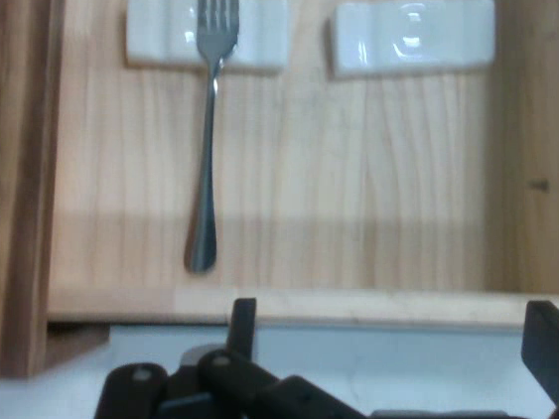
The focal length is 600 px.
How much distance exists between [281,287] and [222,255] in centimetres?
4.5

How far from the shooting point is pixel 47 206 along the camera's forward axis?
0.297 metres

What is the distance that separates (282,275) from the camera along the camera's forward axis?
401 millimetres

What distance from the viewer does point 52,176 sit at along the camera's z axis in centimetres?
30.1

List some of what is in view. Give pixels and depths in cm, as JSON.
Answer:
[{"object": "fork", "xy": [209, 131], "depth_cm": 40.5}, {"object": "light wooden drawer", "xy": [366, 220], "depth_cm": 40.6}]

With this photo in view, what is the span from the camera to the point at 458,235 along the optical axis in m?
0.405

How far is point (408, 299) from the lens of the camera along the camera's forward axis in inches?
11.79

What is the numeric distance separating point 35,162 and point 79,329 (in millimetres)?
103

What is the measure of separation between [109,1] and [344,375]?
299 mm

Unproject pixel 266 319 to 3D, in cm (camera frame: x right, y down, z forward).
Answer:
(-0.6, 5.4, 29.8)

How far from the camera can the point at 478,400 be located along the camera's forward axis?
399 millimetres

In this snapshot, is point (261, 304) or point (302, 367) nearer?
point (261, 304)

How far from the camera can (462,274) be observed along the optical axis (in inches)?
15.83

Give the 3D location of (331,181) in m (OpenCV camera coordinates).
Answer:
(0.035, -0.019, 0.408)

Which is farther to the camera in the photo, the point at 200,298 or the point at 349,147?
the point at 349,147

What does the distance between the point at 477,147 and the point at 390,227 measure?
0.082 meters

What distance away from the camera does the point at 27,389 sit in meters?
0.396

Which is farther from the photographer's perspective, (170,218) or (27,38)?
(170,218)
